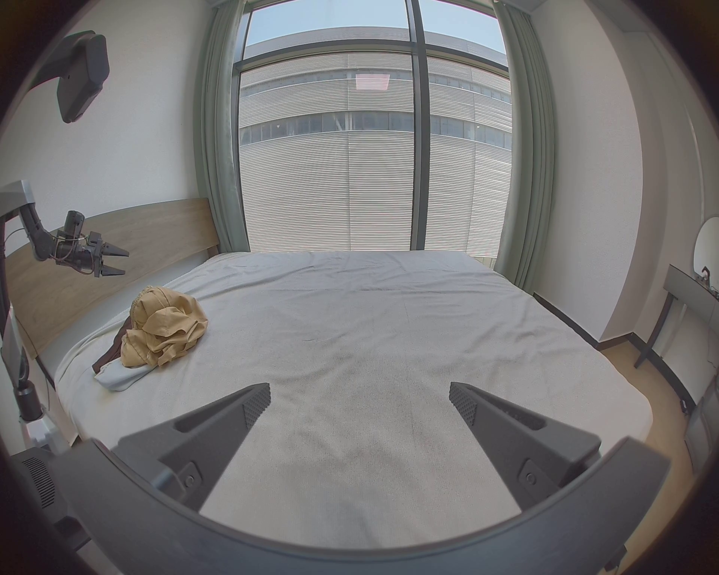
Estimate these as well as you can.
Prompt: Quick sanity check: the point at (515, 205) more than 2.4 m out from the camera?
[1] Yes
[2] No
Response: [2] No

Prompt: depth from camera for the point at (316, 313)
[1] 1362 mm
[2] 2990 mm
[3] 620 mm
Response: [3] 620 mm

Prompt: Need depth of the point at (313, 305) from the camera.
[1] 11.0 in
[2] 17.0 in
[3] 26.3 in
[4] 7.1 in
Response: [3] 26.3 in

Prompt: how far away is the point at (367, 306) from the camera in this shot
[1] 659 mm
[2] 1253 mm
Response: [1] 659 mm

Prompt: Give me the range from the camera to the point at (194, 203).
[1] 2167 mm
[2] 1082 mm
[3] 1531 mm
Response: [2] 1082 mm

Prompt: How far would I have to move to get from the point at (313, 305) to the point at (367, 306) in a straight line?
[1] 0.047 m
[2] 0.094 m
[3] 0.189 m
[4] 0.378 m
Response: [3] 0.189 m

